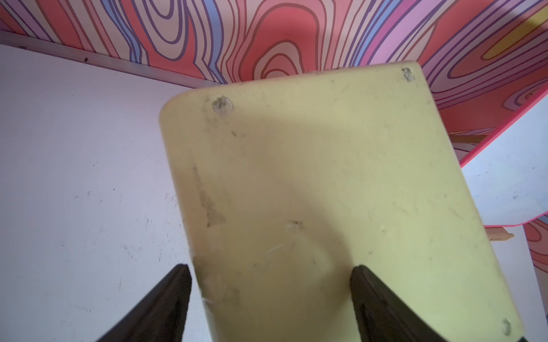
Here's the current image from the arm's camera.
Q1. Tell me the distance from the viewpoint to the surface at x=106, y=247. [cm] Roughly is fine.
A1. That's 25 centimetres.

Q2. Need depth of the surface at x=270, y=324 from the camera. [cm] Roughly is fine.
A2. Roughly 9 centimetres.

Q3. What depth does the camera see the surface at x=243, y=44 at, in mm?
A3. 293 millimetres.

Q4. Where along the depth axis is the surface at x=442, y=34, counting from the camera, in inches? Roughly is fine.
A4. 11 inches from the camera.

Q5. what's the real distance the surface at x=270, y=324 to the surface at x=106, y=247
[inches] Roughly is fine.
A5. roughly 11 inches

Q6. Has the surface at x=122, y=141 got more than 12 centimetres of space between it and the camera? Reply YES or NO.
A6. YES

